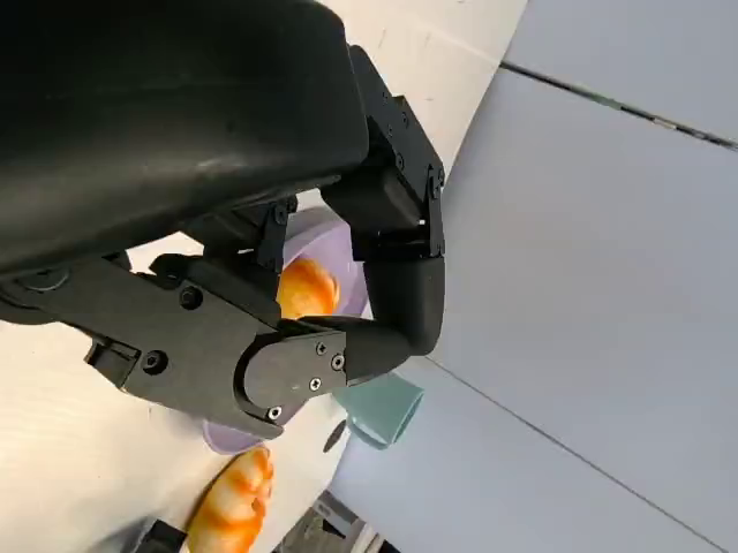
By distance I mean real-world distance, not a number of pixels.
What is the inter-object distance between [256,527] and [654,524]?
1.560 feet

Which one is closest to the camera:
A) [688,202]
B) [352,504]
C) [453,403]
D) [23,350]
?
[23,350]

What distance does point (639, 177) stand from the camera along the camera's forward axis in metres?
0.46

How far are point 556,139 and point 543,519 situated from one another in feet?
1.66

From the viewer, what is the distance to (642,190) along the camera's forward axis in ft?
1.51

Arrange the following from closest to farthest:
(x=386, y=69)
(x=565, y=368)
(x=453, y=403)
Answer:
(x=386, y=69) → (x=565, y=368) → (x=453, y=403)

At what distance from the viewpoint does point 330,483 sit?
32.98 inches

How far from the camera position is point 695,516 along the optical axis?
20.60 inches

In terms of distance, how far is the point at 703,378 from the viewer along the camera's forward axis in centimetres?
47.9

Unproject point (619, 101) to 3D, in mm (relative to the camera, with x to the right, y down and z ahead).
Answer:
(245, -178, 451)

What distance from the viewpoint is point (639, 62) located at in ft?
1.42

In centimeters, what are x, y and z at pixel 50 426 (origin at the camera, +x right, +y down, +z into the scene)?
(-15.1, 6.9, 20.8)

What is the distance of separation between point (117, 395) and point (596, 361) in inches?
19.47

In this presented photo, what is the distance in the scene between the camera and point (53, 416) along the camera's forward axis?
206 millimetres

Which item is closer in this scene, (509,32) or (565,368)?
(509,32)

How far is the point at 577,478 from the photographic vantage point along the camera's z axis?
0.58 m

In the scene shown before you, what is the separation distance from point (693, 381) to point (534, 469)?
23.3cm

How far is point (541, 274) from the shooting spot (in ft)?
1.77

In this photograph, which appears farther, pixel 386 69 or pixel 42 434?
pixel 386 69

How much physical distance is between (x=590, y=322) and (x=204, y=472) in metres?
0.43

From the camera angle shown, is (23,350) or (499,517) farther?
(499,517)

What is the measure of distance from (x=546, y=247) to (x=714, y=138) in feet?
0.61

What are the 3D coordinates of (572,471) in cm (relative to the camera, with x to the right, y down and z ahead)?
(25.6, 25.2, 58.4)
